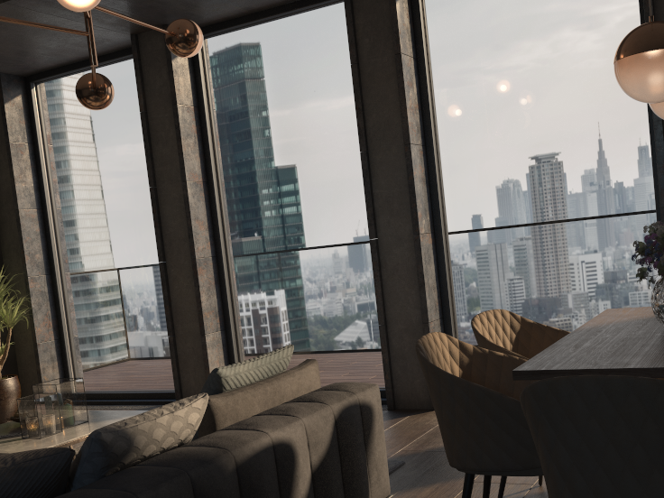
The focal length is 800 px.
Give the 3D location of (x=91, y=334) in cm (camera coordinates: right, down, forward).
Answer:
(-218, 78, 731)

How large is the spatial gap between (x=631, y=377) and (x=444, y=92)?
159 inches

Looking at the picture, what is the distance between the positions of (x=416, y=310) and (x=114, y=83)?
3421 mm

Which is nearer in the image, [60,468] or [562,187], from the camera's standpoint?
[60,468]

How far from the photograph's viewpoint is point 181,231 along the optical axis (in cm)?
637

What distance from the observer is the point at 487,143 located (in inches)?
212

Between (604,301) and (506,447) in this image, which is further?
(604,301)

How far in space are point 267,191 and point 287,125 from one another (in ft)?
1.74

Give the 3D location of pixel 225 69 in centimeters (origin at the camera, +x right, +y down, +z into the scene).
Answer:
(-83, -140, 640)

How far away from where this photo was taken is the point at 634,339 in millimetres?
2596

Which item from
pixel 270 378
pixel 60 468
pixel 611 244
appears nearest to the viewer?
pixel 60 468

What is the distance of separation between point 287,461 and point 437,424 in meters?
2.39

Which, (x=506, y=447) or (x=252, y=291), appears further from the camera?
(x=252, y=291)

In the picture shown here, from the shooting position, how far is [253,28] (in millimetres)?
6249

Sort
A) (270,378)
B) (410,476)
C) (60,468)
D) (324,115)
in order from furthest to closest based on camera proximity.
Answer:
1. (324,115)
2. (410,476)
3. (270,378)
4. (60,468)

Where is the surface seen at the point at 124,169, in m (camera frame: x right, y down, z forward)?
(-1.78, -0.68, 6.99)

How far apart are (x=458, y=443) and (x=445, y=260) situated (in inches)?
119

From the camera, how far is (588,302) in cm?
509

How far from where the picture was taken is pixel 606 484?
5.84 ft

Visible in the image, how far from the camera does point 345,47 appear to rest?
231 inches

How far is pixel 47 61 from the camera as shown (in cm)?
703

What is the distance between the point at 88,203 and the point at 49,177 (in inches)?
21.0

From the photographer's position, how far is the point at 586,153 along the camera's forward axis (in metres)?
5.05
